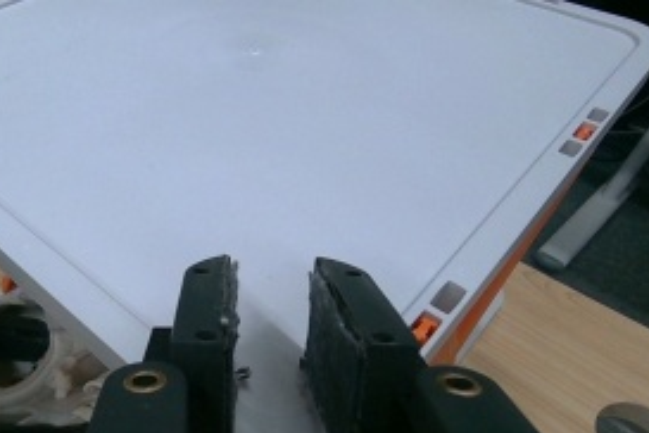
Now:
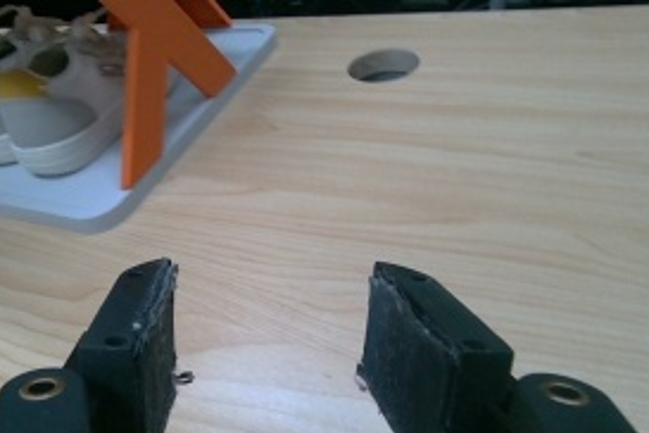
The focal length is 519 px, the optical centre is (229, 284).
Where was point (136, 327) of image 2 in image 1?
on the gripper
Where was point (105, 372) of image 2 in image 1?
on the gripper
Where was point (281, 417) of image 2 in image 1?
out of view
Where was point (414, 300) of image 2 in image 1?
on the gripper
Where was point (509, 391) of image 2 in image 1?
on the gripper
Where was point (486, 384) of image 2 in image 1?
on the gripper
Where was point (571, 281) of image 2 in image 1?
out of view
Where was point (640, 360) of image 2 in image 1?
out of view
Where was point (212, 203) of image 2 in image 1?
out of view
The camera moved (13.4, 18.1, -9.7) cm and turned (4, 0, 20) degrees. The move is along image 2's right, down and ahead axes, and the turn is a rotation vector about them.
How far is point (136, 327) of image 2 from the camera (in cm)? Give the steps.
Match in image 1: it moves with the camera, so can't triangulate
Estimated depth ≈ 8.0 cm
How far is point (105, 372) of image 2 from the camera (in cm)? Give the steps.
Match in image 1: it moves with the camera, so can't triangulate
Estimated depth ≈ 7.5 cm
